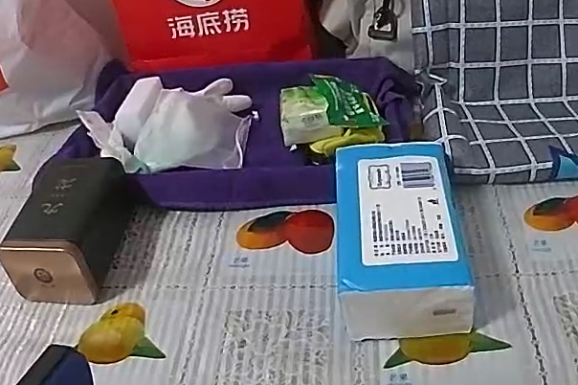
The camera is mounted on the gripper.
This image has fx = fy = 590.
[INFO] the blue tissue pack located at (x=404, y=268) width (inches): 3
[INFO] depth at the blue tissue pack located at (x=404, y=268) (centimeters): 38
